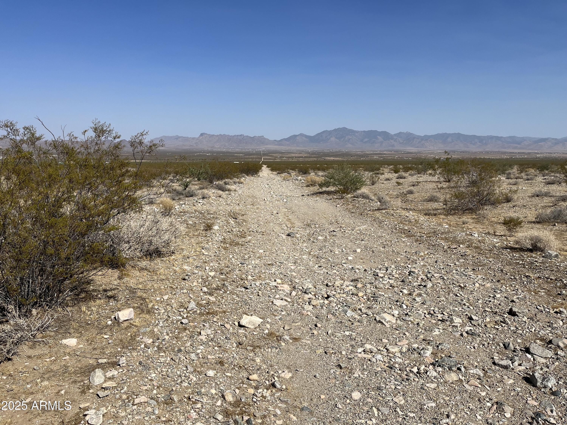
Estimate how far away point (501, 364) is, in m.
3.244
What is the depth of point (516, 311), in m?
4.245
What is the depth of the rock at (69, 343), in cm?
357.0
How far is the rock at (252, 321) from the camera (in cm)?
398.0
